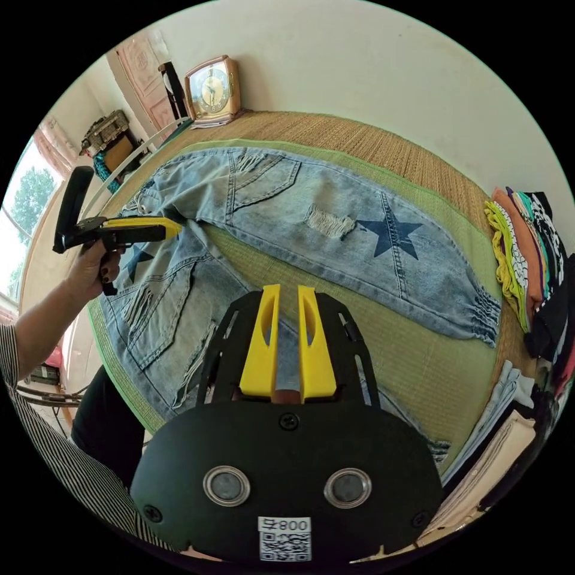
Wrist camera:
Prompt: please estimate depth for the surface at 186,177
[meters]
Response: It's about 0.367 meters away.

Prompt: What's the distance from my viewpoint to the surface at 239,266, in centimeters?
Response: 26.1 centimeters from the camera.

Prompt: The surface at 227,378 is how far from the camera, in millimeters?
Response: That's 62 millimeters.

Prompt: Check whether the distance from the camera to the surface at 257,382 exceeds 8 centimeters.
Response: nope

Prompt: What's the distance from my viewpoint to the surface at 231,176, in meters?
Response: Close to 0.334 meters.

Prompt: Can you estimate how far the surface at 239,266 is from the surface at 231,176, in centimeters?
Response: The distance is about 25.2 centimeters.

